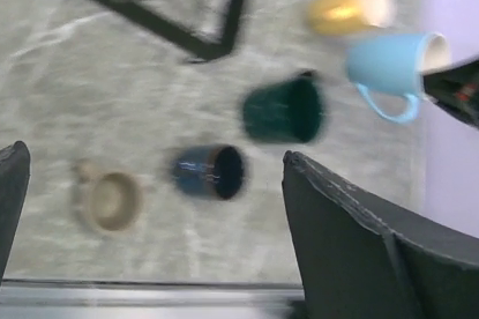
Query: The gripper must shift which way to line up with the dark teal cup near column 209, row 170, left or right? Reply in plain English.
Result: With the gripper as reference, the dark teal cup near column 209, row 170 sits to the right.
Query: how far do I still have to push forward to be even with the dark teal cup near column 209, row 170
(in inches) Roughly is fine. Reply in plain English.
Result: The forward distance from the fingertips along the approach axis to the dark teal cup near column 209, row 170 is 7 in.
